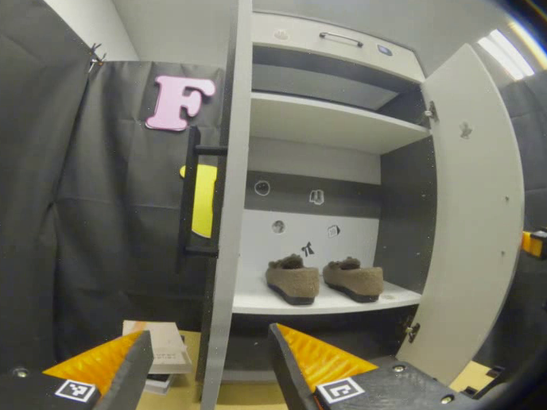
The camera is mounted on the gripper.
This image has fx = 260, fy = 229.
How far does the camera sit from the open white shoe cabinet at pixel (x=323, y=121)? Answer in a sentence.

Looking through the camera, the open white shoe cabinet at pixel (x=323, y=121) is about 61.5cm away.

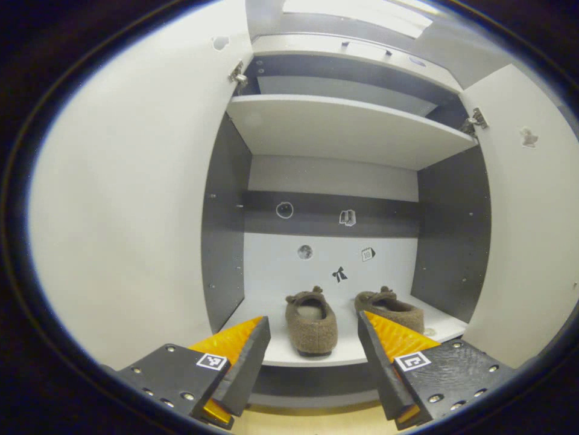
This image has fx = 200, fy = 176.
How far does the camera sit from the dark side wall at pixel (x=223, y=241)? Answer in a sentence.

Looking through the camera, the dark side wall at pixel (x=223, y=241) is about 36.5cm away.

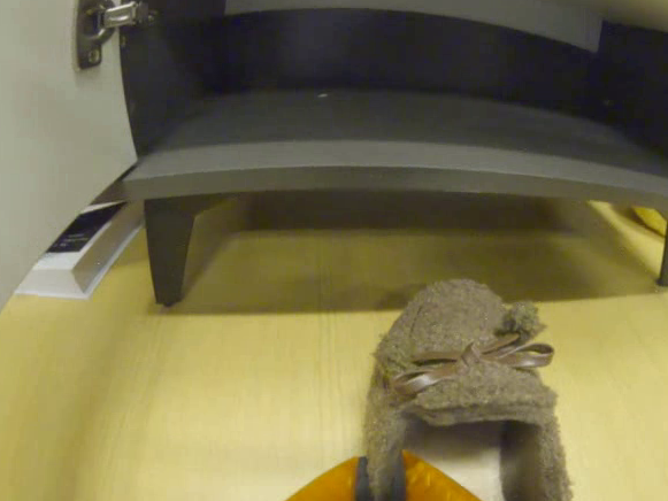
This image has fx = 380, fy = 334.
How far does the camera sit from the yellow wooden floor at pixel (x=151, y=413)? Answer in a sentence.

Looking through the camera, the yellow wooden floor at pixel (x=151, y=413) is about 16.1cm away.

